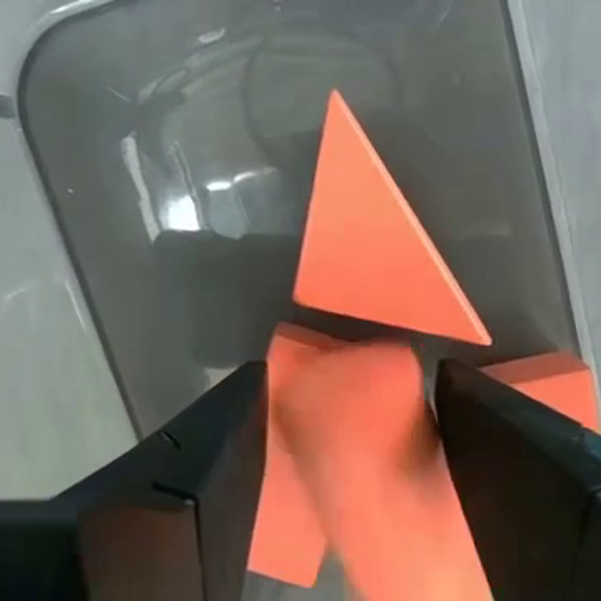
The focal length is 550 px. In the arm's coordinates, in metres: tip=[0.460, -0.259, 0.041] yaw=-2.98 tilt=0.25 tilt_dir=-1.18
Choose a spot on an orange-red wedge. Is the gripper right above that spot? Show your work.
Orange-red wedge: pixel (368, 232)
Going straight down, the gripper lands at: (365, 388)
Gap right in the image: about 0.001 m
Gap up in the image: about 0.031 m
Image right, in the arm's axes = (cos(yaw), sin(yaw)) = (cos(-2.98), sin(-2.98)) = (-0.987, -0.161)
Image up, in the arm's axes = (-sin(yaw), cos(yaw)) = (0.161, -0.987)
Move = gap right * image right + gap up * image up = 0.001 * (-0.987, -0.161) + 0.031 * (0.161, -0.987) = (0.004, -0.031) m
New position = tip + move = (0.460, -0.259) + (0.004, -0.031) = (0.464, -0.290) m
Length of the move = sqrt(0.004^2 + (-0.031)^2) = 0.031 m
Lined up (within 0.02 m)? 0.031 >= 0.02, so no
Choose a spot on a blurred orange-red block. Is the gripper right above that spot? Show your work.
Blurred orange-red block: pixel (359, 486)
Going straight down, the gripper lands at: (365, 388)
Gap right in the image: about 0.000 m
Gap up in the image: about -0.019 m
Image right, in the arm's axes = (cos(yaw), sin(yaw)) = (cos(-2.98), sin(-2.98)) = (-0.987, -0.161)
Image up, in the arm's axes = (-sin(yaw), cos(yaw)) = (0.161, -0.987)
Move = gap right * image right + gap up * image up = 0.000 * (-0.987, -0.161) + (-0.019) * (0.161, -0.987) = (-0.003, 0.019) m
New position = tip + move = (0.460, -0.259) + (-0.003, 0.019) = (0.457, -0.240) m
Length of the move = sqrt((-0.003)^2 + 0.019^2) = 0.019 m
Lined up (within 0.02 m)? 0.019 < 0.02, so yes
